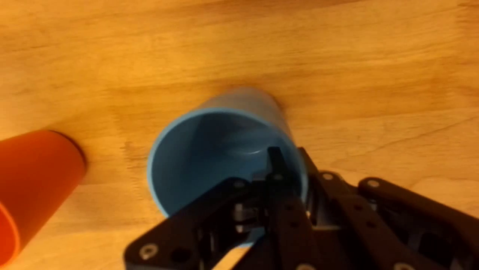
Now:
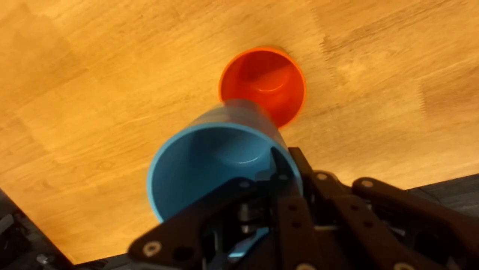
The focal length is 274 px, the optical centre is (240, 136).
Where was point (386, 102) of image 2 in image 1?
hidden
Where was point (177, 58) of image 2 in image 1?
out of view
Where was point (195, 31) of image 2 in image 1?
out of view
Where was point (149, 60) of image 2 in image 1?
out of view
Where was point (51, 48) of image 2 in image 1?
out of view
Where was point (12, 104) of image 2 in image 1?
out of view
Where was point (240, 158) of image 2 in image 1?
moved
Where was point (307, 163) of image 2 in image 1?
on the gripper
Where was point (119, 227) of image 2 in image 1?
out of view
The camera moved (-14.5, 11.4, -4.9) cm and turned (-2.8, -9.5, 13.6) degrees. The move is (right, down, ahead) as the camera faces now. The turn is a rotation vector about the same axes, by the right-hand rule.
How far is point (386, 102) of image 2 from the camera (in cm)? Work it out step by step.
Same point in image 1: hidden, so can't triangulate
Estimated depth ≈ 31.1 cm
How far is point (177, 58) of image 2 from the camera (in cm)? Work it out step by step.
Same point in image 1: out of view, so can't triangulate
Estimated depth ≈ 32.7 cm
